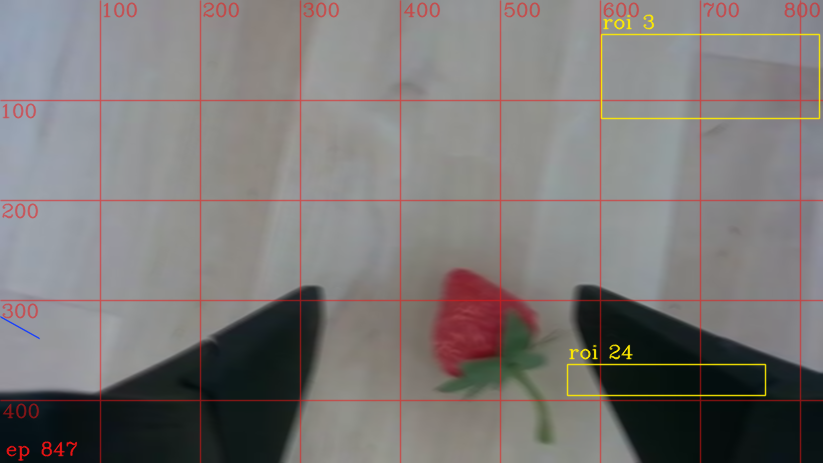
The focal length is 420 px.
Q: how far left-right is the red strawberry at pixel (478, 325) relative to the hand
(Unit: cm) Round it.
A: I'd say 1 cm right.
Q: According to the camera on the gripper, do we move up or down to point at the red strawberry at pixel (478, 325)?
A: Shift down, then it points at the red strawberry at pixel (478, 325).
